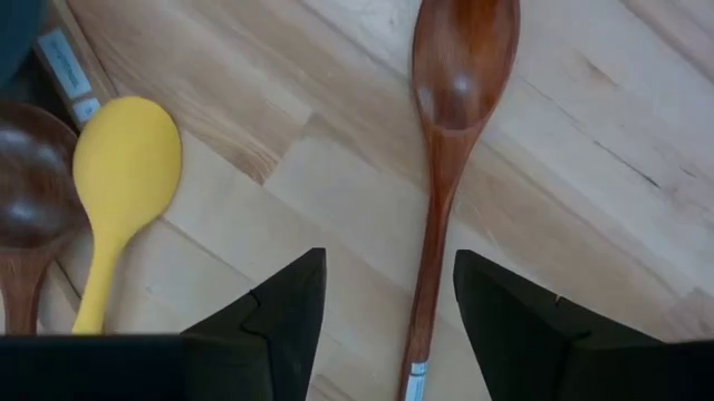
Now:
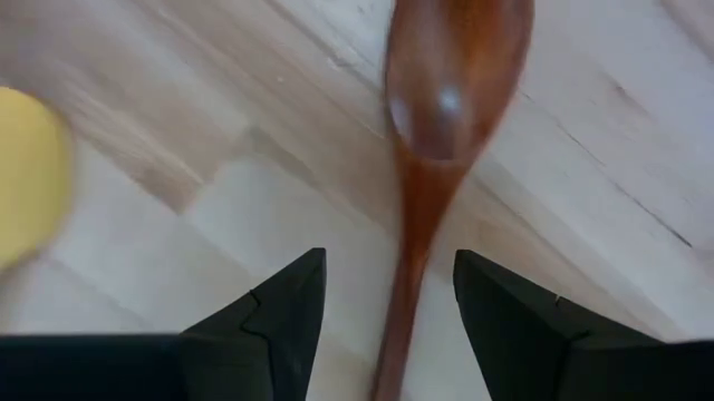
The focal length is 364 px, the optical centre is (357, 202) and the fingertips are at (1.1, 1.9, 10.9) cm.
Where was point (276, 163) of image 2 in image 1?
[332, 140]
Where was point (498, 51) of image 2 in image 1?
[495, 44]
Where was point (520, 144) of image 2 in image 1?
[517, 113]
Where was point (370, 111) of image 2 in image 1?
[401, 96]
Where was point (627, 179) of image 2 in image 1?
[606, 137]
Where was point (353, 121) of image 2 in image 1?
[388, 104]
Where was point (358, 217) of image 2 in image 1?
[396, 179]
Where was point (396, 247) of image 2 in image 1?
[426, 200]
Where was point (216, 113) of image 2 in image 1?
[287, 105]
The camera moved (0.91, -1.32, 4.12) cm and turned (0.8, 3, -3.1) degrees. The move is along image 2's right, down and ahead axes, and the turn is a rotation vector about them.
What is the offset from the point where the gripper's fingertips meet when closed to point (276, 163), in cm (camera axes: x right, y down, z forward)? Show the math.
Match in image 1: (332, 140)
Lens distortion: small
Corrected for the turn = (332, 140) rotated by (-0.8, -3, 3.1) degrees = (316, 143)
Shift in x = 316 − 276 = 40 px
Pixels from centre = 316 − 357 = -41 px
Depth = (focal length × move right − pixels from centre × move ahead) / shift = (364 × 0.91 − (-41) × 4.12) / 40 = (331.24 − (-168.92)) / 40 = 500.16 / 40 = 12.5 cm
Right of the camera = (x − centre x) × depth / focal length = (276 − 357) × 12.5 / 364 = -2.8 cm
Down from the camera = (y − centre y) × depth / focal length = (163 − 202) × 12.5 / 364 = -1.3 cm
From the fingertips = (right, down, depth) − fingertips = (-2.8, -1.3, 12.5) − (1.1, 1.9, 10.9) = (-3.9, -3.2, 1.6) cm
If I closed now, would that point be between the fingertips? no
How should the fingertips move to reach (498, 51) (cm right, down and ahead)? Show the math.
Match in image 1: (495, 44)
Lens distortion: small
Corrected for the turn = (495, 44) rotated by (-0.8, -3, 3.1) degrees = (481, 60)
Shift in x = 481 − 498 = -17 px
Pixels from centre = 481 − 357 = 124 px
Depth = (focal length × move right − pixels from centre × move ahead) / shift = (364 × 0.91 − 124 × 4.12) / (-17) = (331.24 − 510.88) / (-17) = -179.64 / (-17) = 10.6 cm
Right of the camera = (x − centre x) × depth / focal length = (498 − 357) × 10.6 / 364 = 4.1 cm
Down from the camera = (y − centre y) × depth / focal length = (51 − 202) × 10.6 / 364 = -4.4 cm
From the fingertips = (right, down, depth) − fingertips = (4.1, -4.4, 10.6) − (1.1, 1.9, 10.9) = (3.0, -6.3, -0.3) cm
If I closed now, would that point be between the fingertips? no
